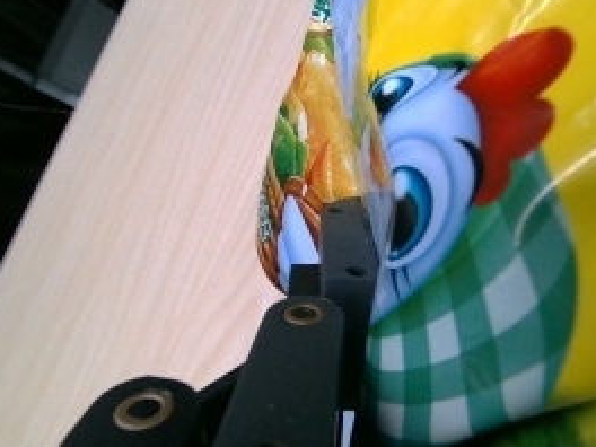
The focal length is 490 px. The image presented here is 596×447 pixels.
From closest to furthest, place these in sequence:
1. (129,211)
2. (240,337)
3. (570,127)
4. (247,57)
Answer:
(570,127) → (240,337) → (247,57) → (129,211)

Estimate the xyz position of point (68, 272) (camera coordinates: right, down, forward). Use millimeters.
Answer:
(-179, 39, 397)

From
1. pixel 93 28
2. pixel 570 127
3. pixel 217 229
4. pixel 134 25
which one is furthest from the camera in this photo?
pixel 93 28

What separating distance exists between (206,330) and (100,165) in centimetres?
22.2

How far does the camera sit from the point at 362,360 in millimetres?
77

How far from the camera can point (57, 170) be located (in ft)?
1.586

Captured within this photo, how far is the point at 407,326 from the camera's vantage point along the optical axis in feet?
0.222

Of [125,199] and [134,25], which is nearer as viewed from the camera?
[125,199]

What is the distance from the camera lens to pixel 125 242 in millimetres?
349

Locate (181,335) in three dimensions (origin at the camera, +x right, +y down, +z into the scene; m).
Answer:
(-0.064, 0.062, 0.274)

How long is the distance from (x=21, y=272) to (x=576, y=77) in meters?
0.504

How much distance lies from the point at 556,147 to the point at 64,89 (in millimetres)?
1754

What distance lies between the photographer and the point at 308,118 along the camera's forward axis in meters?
0.128

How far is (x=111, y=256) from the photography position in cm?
35.6

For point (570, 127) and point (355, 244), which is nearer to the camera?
point (570, 127)

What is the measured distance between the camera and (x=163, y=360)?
27.8cm

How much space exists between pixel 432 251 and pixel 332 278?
0.024 m

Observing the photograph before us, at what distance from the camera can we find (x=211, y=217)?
291mm

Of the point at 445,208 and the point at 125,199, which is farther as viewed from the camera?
the point at 125,199

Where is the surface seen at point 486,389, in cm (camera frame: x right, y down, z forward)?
(2.4, 2.1, 5.9)

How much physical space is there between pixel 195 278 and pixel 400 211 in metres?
0.227

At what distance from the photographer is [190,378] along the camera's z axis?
25.7 cm

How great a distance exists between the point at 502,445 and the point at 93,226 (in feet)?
1.245
